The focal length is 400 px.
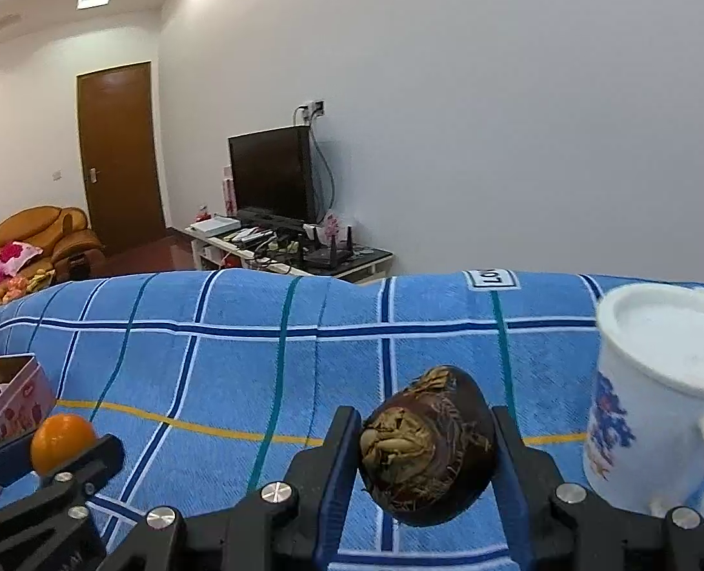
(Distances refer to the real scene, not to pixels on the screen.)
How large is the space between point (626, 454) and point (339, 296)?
22.0cm

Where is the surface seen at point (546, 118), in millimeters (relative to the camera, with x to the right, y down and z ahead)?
(538, -496, 974)

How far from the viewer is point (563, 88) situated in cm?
90.3

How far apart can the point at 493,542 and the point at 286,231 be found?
1.745m

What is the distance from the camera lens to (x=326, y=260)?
147.5cm

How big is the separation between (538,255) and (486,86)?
566 mm

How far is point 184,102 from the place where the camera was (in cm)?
305.1

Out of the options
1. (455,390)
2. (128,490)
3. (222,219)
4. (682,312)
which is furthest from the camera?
(222,219)

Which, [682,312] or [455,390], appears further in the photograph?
[682,312]

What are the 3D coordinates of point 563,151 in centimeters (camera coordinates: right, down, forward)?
(58.1, -39.5, 96.8)

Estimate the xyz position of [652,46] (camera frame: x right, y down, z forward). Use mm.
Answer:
(724, -649, 661)

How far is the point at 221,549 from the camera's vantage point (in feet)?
0.206

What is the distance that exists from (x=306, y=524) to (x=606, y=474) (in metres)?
0.164

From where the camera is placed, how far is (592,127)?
88.0cm

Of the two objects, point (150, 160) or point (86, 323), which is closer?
point (86, 323)

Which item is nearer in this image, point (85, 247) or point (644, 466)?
point (644, 466)

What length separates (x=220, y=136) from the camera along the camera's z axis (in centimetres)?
259.3

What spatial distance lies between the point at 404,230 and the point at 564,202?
653 mm

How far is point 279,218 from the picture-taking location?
1.941 metres

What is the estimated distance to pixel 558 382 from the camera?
22.6 cm

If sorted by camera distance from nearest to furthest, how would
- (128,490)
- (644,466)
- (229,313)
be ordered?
(644,466) < (128,490) < (229,313)

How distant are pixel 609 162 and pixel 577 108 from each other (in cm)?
17.8

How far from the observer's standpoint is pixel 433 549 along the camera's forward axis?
15.0cm
